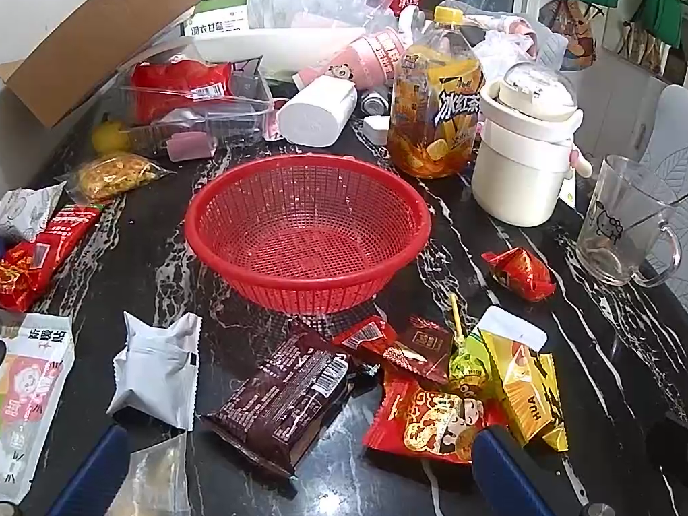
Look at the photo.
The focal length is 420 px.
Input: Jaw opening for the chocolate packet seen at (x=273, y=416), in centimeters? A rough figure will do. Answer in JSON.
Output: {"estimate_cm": 5}
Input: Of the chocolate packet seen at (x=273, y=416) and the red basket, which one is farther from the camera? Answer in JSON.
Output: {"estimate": "red basket"}
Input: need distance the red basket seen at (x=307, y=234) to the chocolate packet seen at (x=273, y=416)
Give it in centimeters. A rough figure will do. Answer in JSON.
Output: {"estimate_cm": 19}
